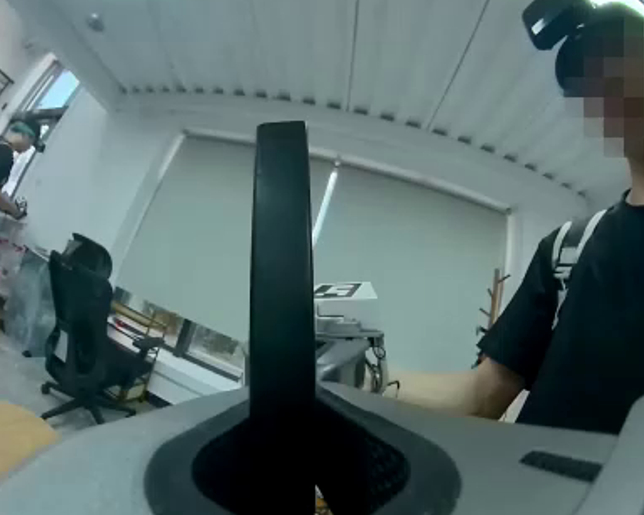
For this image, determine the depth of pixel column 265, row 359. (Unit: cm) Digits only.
8.5
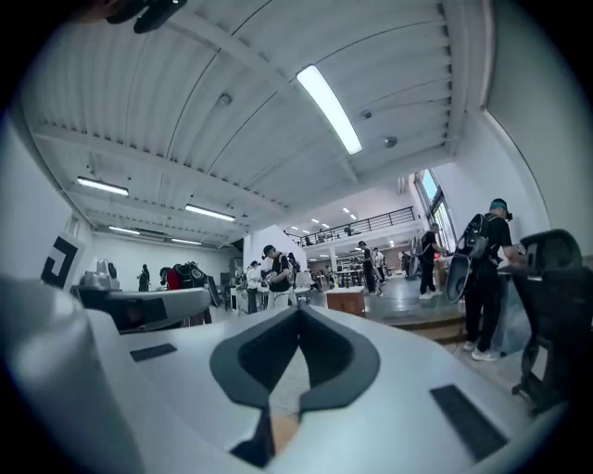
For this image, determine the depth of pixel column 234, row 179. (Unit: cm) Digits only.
231.1
